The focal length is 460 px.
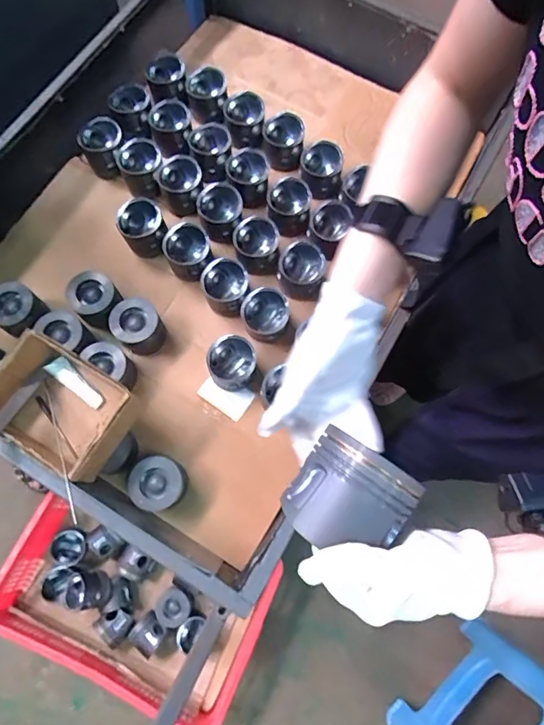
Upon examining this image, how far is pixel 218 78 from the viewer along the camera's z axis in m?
0.955

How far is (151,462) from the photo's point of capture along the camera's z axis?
749 millimetres

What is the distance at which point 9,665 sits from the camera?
118.5 centimetres

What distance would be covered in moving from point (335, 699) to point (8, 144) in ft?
4.692

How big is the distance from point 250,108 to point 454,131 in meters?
0.651

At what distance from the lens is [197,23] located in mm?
1058

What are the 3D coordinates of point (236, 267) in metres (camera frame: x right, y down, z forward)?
(-0.066, -0.175, 0.853)

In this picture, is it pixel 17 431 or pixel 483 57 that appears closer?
pixel 483 57

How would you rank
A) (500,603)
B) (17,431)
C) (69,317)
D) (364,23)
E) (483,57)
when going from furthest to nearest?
1. (364,23)
2. (69,317)
3. (17,431)
4. (483,57)
5. (500,603)

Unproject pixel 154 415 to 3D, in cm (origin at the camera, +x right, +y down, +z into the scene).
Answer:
(-20.9, 9.4, 82.4)

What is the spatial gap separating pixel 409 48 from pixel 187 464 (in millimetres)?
924

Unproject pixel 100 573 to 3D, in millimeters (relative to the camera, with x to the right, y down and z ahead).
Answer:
(-423, 520, 1142)

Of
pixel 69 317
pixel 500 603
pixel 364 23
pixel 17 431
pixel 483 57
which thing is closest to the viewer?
pixel 500 603

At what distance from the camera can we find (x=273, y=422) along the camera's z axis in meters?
0.404

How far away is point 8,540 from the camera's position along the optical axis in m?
1.215

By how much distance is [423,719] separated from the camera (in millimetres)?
1030

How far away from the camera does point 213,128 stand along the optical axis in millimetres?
915

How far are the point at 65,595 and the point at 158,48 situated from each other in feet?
4.189

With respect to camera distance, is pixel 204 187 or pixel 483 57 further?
pixel 204 187

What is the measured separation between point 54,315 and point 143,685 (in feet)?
2.801

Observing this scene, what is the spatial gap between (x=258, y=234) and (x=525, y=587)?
73.2cm

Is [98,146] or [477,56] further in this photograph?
[98,146]

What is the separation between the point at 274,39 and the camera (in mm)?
1047
